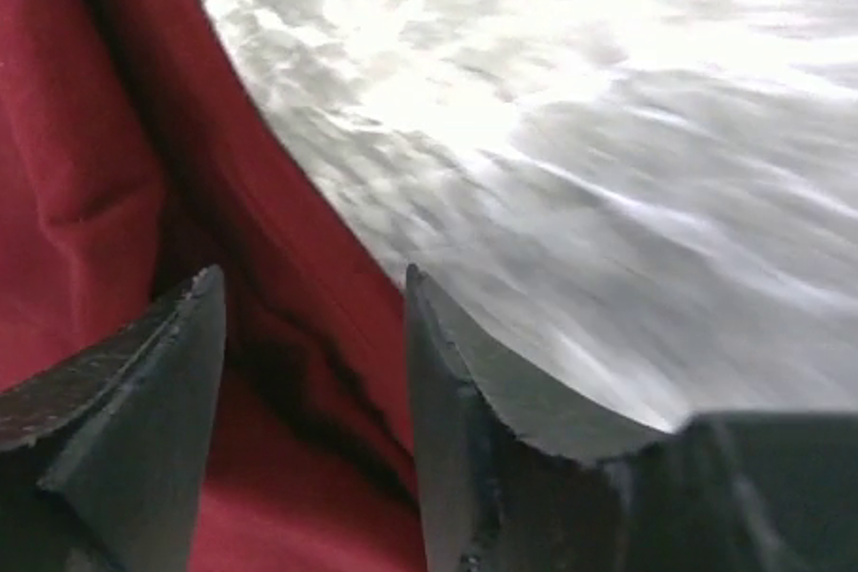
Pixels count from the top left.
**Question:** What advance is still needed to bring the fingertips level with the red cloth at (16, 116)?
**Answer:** about 3.6 cm

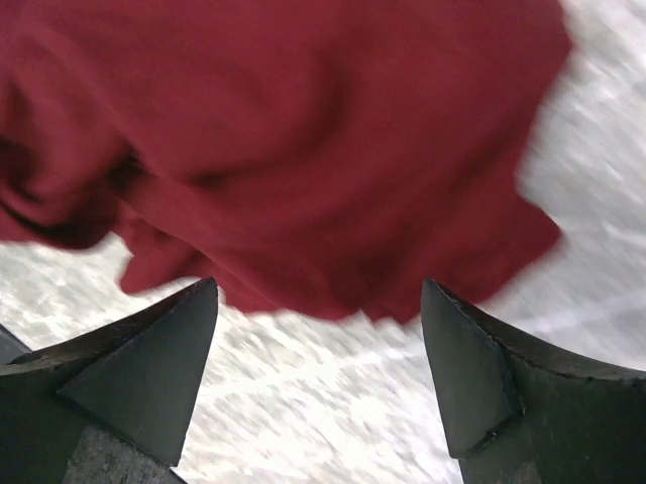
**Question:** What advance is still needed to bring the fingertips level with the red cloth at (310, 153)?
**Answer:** about 2.3 cm

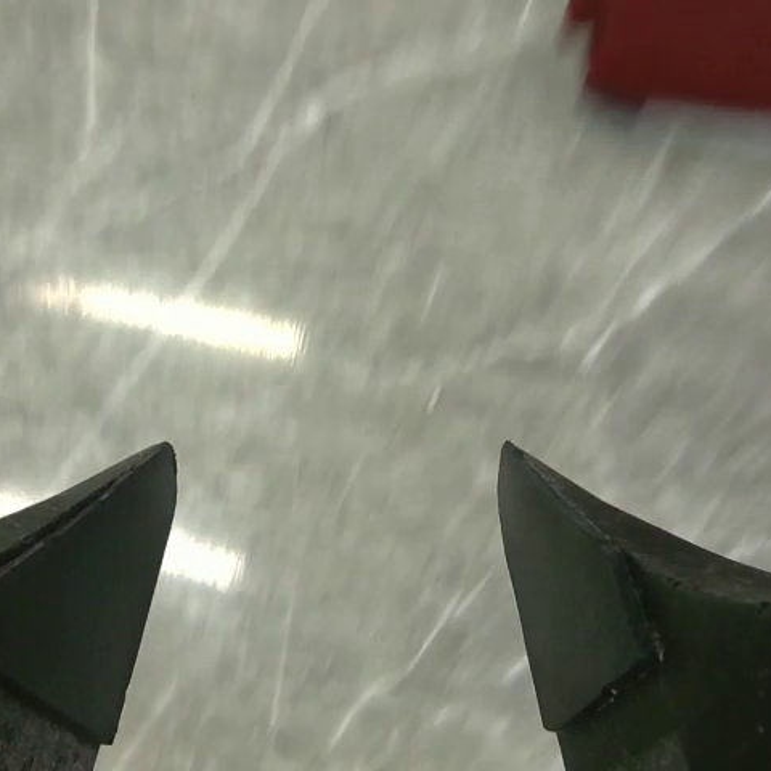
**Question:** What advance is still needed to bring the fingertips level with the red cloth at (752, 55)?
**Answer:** about 26.2 cm

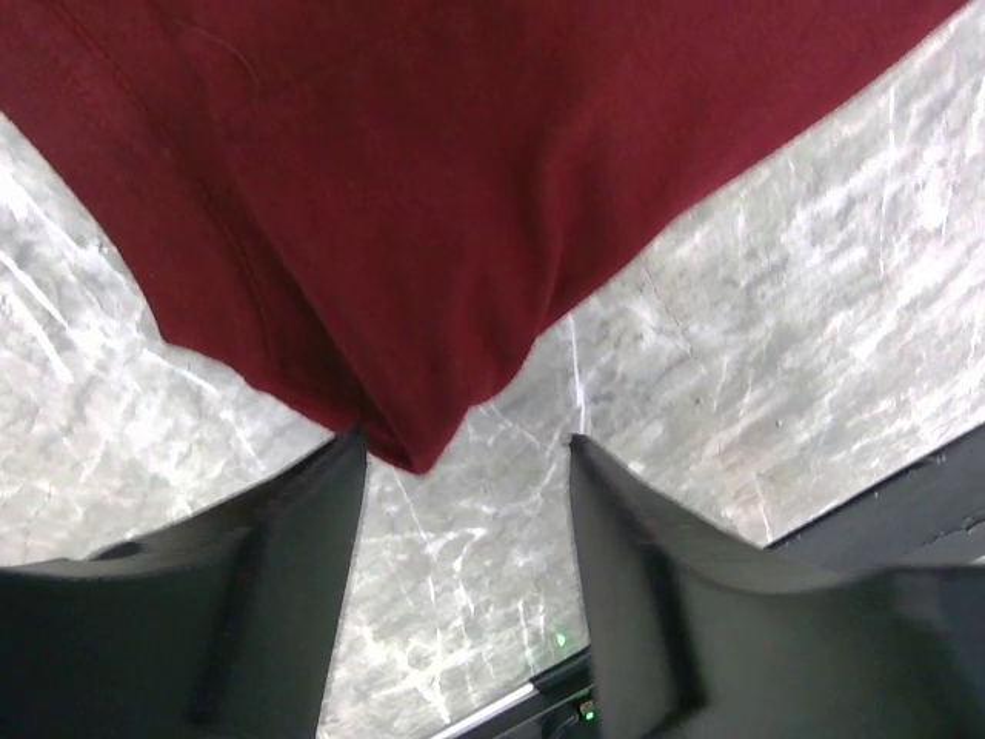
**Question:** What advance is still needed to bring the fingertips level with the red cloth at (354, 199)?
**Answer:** about 4.2 cm

